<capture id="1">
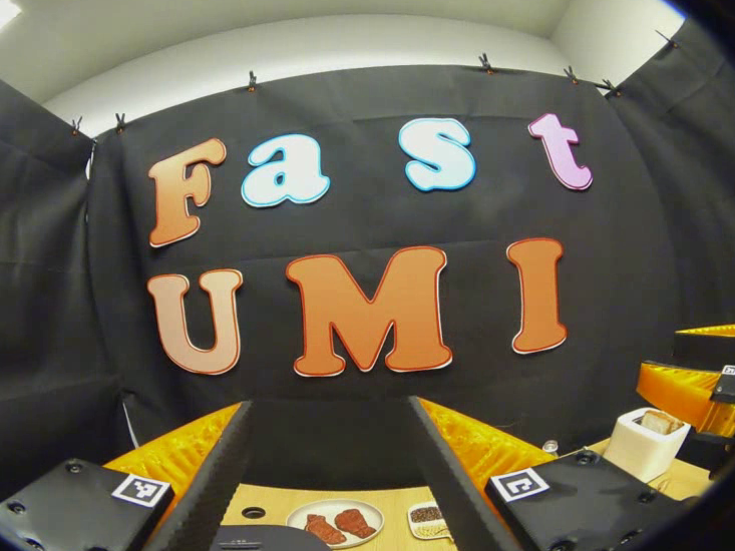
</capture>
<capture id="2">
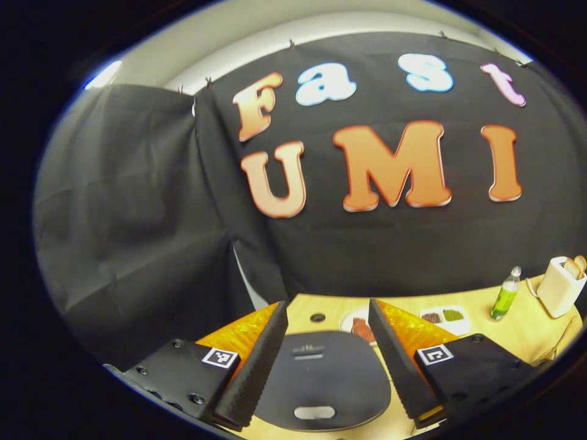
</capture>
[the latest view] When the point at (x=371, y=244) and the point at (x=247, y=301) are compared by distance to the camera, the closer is the point at (x=371, y=244).
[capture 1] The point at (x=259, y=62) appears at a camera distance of 968 millimeters.
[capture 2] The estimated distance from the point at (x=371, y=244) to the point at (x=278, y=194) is 425 millimeters.
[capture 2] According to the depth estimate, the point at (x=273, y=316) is 123 millimeters from the camera.
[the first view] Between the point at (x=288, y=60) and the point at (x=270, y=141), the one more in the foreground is the point at (x=270, y=141).
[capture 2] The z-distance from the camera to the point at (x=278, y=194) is 787 millimeters.
